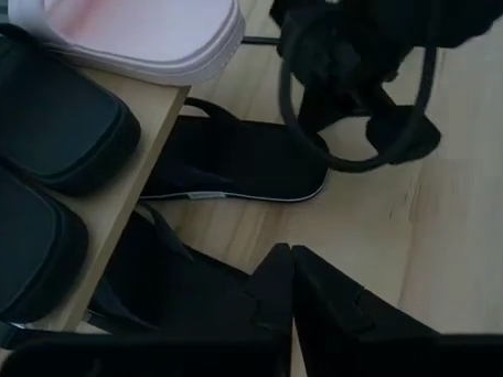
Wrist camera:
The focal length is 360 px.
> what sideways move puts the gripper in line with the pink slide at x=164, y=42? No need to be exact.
left by 8 cm
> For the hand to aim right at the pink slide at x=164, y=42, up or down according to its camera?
up
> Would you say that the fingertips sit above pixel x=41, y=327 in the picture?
yes
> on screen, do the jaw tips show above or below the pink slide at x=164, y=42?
below
